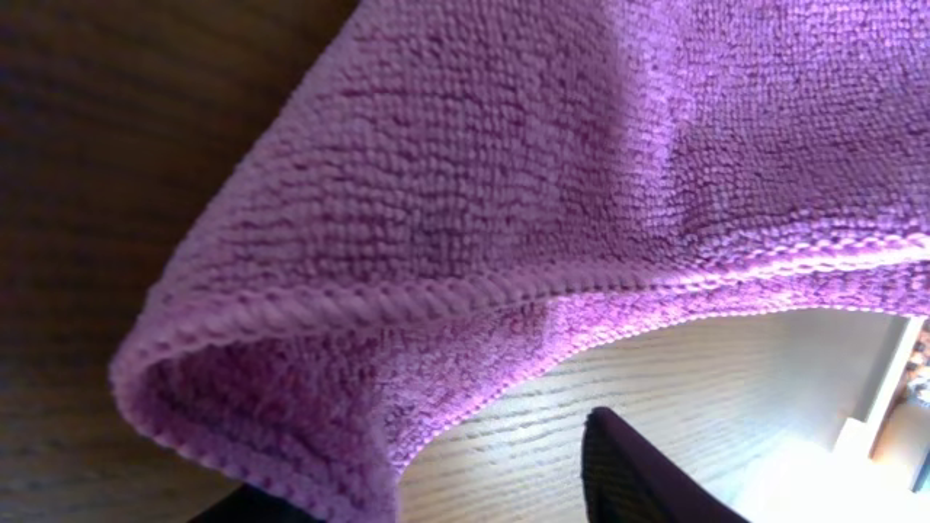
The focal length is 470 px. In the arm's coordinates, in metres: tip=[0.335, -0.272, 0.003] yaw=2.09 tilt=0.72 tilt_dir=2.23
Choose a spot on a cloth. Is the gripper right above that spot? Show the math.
Cloth: at (547, 176)
Going straight down, the gripper lands at: (447, 416)
Offset right in the picture ≈ 0.015 m
Offset up in the picture ≈ 0.050 m
Picture right, in the arm's axes = (cos(yaw), sin(yaw)) = (cos(2.09), sin(2.09)) = (-0.496, 0.868)
Picture up, in the arm's axes = (-sin(yaw), cos(yaw)) = (-0.868, -0.496)
Move = offset right × picture right + offset up × picture up = 0.015 × (-0.496, 0.868) + 0.050 × (-0.868, -0.496) = (-0.051, -0.012) m
Goal = tip + move = (0.335, -0.272) + (-0.051, -0.012) = (0.284, -0.284) m
Distance to move = √((-0.051)² + (-0.012)²) = 0.052 m
Lined up (within 0.02 m)? 0.052 ≥ 0.02, so no
